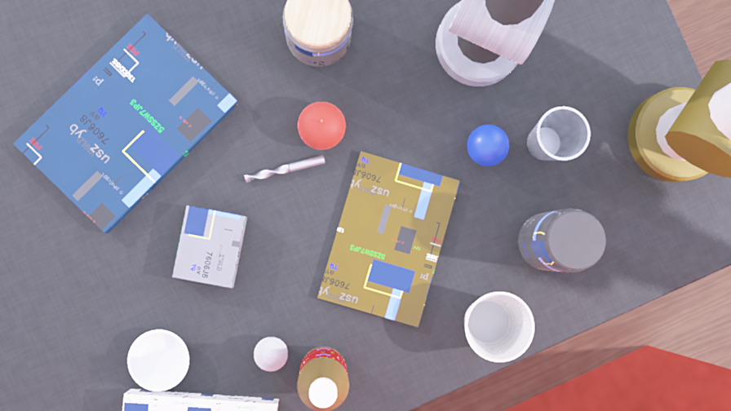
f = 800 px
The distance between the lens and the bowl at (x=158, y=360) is 102 cm.
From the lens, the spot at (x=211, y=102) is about 103 cm away.
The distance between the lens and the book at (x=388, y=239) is 104 cm.
